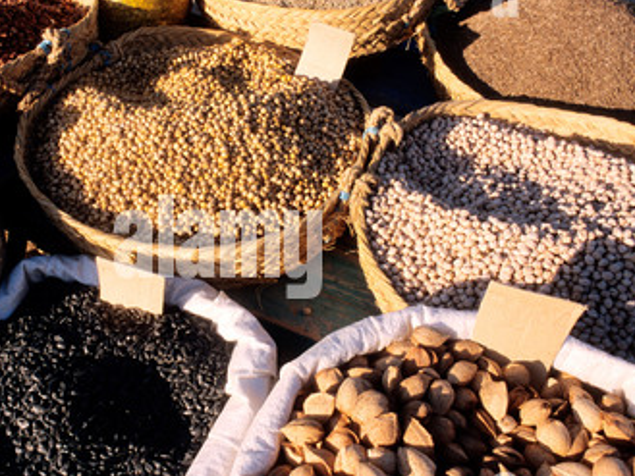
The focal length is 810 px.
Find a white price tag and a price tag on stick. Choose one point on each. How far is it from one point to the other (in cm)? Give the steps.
White price tag: pixel (327, 52), depth ≈ 105.4 cm
Price tag on stick: pixel (525, 326), depth ≈ 73.8 cm
Gap in the image plane ≈ 36.2 cm
Depth gap = 105.4 - 73.8 = 31.6 cm
Straight-line distance = √(gap in the image plane² + depth gap²) = √(36.2² + 31.6²) = 48.1 cm
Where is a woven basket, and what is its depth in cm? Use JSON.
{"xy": [166, 251], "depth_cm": 88.1}
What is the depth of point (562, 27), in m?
1.135
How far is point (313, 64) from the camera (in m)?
1.071
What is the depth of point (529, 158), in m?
0.978
